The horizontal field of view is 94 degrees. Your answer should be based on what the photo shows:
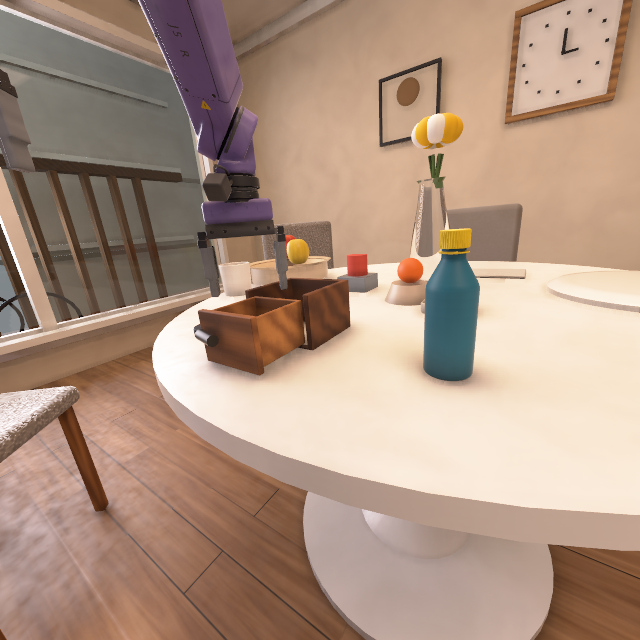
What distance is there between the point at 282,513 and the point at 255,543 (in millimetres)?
121

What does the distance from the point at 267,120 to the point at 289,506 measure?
3.37 meters

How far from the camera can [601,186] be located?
1.83 meters

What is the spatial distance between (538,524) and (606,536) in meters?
0.04

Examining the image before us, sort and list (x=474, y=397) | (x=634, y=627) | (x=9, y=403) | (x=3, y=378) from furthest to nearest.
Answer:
(x=3, y=378) → (x=9, y=403) → (x=634, y=627) → (x=474, y=397)

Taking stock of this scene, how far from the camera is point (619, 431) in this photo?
0.778 ft

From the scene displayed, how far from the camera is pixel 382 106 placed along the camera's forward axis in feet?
7.74

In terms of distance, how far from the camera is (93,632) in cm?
73.7

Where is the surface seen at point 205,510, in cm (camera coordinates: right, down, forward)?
(-40.4, 67.2, 104.1)

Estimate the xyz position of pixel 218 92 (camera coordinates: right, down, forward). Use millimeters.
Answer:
(-110, -246, 319)

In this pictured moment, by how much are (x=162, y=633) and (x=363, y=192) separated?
9.355ft

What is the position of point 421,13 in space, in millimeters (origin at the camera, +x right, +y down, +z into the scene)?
(714, -2157, 2077)

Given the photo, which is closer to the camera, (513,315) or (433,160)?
(513,315)

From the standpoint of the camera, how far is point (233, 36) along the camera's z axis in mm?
2793

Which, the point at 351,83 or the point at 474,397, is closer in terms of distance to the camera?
the point at 474,397

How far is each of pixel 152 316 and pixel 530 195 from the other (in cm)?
309.2

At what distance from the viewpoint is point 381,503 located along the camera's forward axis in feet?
0.72

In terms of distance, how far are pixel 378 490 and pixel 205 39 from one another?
16.29 inches

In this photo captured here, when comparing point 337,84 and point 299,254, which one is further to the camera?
point 337,84

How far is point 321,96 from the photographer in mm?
2637

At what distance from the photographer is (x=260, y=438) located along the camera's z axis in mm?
265

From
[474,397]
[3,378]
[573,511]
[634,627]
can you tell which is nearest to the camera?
[573,511]

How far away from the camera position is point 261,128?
308.2cm
